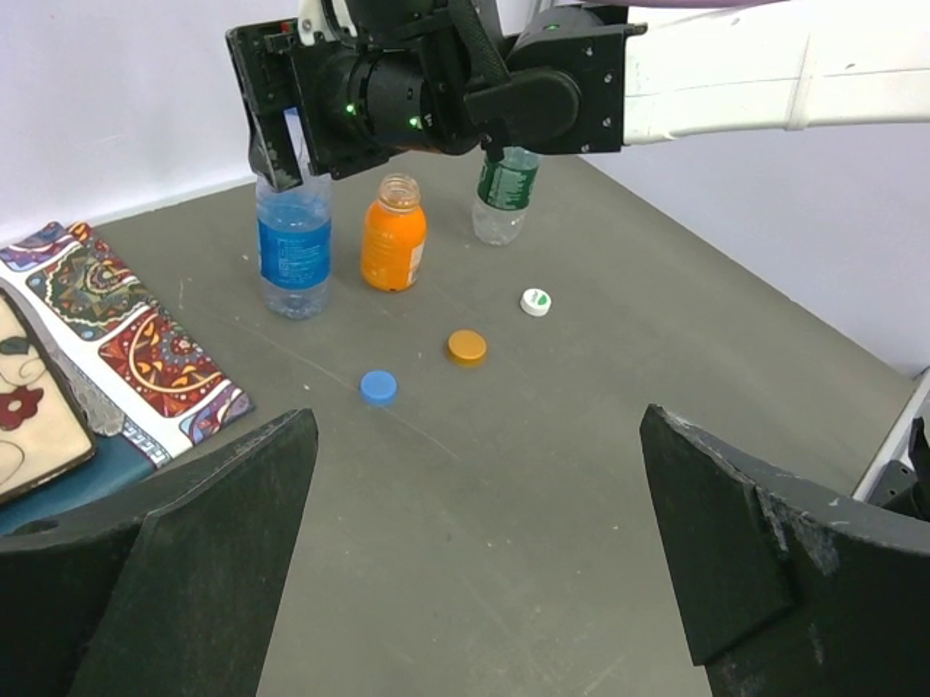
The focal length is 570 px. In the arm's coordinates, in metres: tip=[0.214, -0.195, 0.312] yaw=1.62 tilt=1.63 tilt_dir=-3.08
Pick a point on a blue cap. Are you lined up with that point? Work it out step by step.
Blue cap: pixel (379, 385)
Going straight down, the gripper lands at: (392, 694)
Offset right in the image ≈ -0.037 m
Offset up in the image ≈ 0.242 m
Image right, in the arm's axes = (cos(yaw), sin(yaw)) = (cos(1.62), sin(1.62)) = (-0.049, 0.999)
Image up, in the arm's axes = (-sin(yaw), cos(yaw)) = (-0.999, -0.049)
Move = offset right × image right + offset up × image up = -0.037 × (-0.049, 0.999) + 0.242 × (-0.999, -0.049) = (-0.240, -0.049) m
New position = tip + move = (0.214, -0.195) + (-0.240, -0.049) = (-0.026, -0.244) m
Length of the move = √((-0.240)² + (-0.049)²) = 0.245 m
Lined up (within 0.02 m)? 0.245 ≥ 0.02, so no
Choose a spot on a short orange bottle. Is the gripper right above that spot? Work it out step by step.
Short orange bottle: pixel (395, 221)
Going straight down, the gripper lands at: (392, 694)
Offset right in the image ≈ -0.043 m
Offset up in the image ≈ 0.379 m
Image right, in the arm's axes = (cos(yaw), sin(yaw)) = (cos(1.62), sin(1.62)) = (-0.049, 0.999)
Image up, in the arm's axes = (-sin(yaw), cos(yaw)) = (-0.999, -0.049)
Move = offset right × image right + offset up × image up = -0.043 × (-0.049, 0.999) + 0.379 × (-0.999, -0.049) = (-0.377, -0.062) m
New position = tip + move = (0.214, -0.195) + (-0.377, -0.062) = (-0.163, -0.257) m
Length of the move = √((-0.377)² + (-0.062)²) = 0.382 m
Lined up (within 0.02 m)? 0.382 ≥ 0.02, so no
